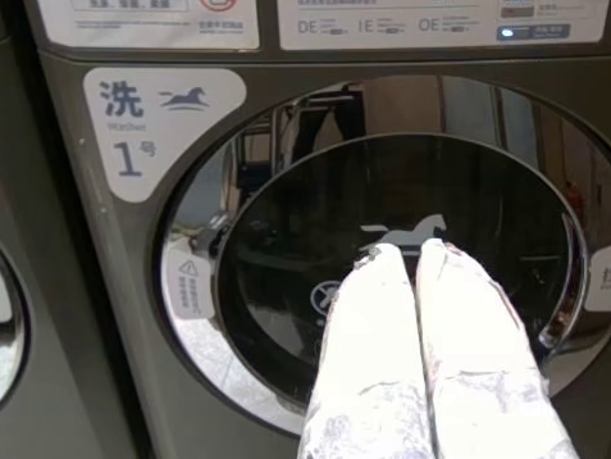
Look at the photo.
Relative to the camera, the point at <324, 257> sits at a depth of 91.9 cm.
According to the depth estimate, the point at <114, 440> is 118.7 cm from the camera.
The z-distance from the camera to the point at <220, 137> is 81.5 cm.
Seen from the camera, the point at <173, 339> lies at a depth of 99.7 cm.
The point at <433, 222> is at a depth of 89.0 cm.
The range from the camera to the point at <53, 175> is 92.0 cm.
